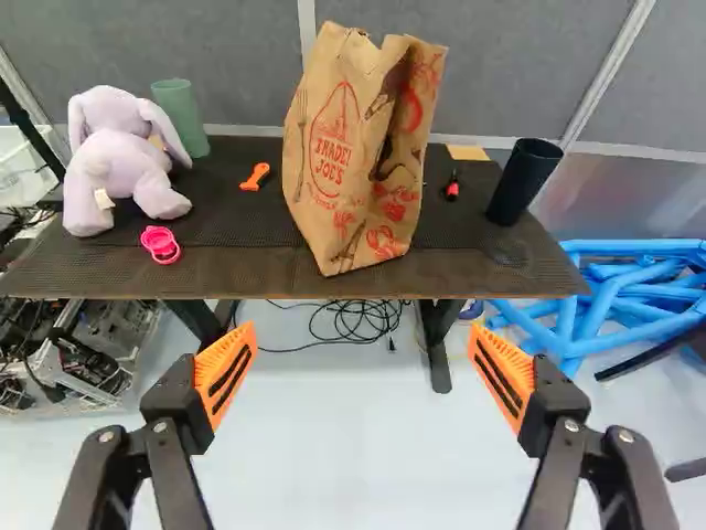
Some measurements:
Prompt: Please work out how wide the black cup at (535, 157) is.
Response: 3.3 in.

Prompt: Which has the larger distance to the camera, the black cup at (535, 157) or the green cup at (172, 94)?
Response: The green cup.

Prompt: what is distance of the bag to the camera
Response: 11.3 in.

